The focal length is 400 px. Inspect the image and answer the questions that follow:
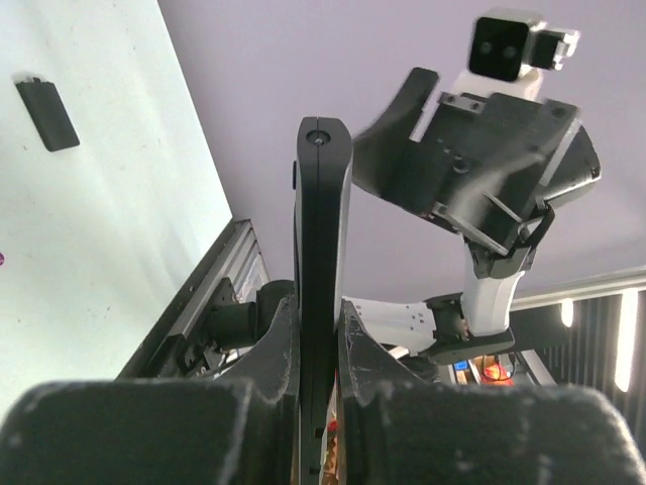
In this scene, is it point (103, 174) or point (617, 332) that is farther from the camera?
point (617, 332)

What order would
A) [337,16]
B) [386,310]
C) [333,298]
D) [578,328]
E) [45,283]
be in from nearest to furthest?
[333,298] < [45,283] < [386,310] < [337,16] < [578,328]

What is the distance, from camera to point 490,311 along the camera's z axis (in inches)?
19.54

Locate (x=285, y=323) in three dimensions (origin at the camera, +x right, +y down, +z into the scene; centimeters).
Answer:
(-1.2, 2.2, 11.1)

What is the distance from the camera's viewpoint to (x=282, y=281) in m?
0.536

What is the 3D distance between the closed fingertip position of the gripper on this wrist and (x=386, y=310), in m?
0.427

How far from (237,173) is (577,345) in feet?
12.863

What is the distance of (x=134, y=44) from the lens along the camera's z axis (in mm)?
502

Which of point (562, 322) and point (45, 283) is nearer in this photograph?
point (45, 283)

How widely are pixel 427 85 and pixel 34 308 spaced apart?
33.5 centimetres

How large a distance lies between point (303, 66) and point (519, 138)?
20.72 inches

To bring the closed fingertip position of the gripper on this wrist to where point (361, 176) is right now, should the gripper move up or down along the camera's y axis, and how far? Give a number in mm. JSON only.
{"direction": "up", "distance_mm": 65}

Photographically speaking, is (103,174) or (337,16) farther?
(337,16)

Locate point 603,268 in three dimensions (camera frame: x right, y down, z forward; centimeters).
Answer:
(58.3, 4.7, 82.3)

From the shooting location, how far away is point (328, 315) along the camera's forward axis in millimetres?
105

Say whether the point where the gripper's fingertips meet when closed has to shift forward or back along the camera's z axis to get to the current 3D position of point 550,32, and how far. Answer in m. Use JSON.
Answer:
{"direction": "forward", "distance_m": 0.113}

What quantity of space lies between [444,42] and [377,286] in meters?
0.491

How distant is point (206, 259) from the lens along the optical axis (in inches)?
23.79

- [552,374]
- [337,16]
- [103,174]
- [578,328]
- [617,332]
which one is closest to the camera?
[103,174]

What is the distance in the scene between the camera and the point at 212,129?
0.738 meters

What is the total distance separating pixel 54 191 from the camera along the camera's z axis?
0.330 metres

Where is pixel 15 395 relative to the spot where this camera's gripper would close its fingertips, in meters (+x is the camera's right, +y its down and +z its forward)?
(-0.211, 0.085, 0.118)

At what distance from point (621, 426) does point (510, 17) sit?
31.0 cm

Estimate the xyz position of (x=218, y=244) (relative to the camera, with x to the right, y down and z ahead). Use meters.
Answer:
(-0.183, -0.003, 0.667)

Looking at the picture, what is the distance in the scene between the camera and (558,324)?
3.123 ft

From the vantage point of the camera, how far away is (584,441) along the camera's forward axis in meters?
0.032

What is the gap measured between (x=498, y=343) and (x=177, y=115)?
0.561 meters
